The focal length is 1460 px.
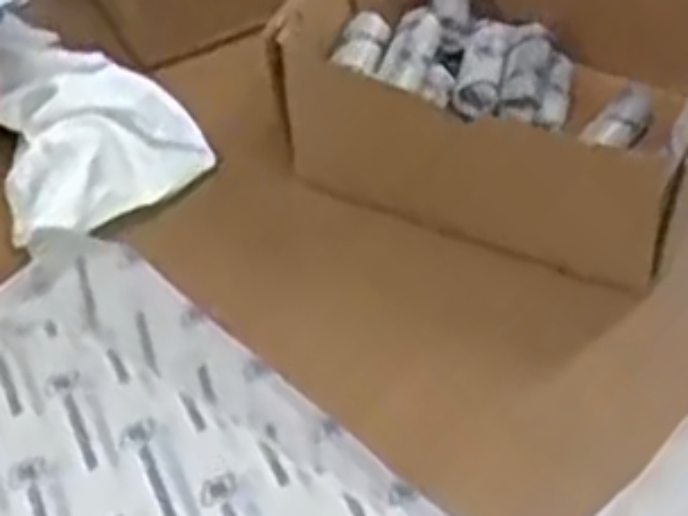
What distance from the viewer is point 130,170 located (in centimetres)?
75.3

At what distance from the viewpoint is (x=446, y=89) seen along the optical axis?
735mm

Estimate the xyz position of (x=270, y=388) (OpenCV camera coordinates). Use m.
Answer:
(-0.032, 0.057, 0.644)

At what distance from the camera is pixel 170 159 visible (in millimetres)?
757

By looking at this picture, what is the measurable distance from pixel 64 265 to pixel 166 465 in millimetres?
141

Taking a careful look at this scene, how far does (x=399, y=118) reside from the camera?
2.218 feet

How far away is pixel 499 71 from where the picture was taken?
74.5cm

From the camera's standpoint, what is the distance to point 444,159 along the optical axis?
26.61 inches

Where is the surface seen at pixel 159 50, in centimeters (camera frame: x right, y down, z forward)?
(-9.8, -11.1, 78.9)

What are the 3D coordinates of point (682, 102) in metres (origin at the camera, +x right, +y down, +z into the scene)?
(0.183, -0.084, 0.778)

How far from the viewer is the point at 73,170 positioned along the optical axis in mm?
725

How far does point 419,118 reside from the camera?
2.198ft

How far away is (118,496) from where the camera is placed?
0.587 metres
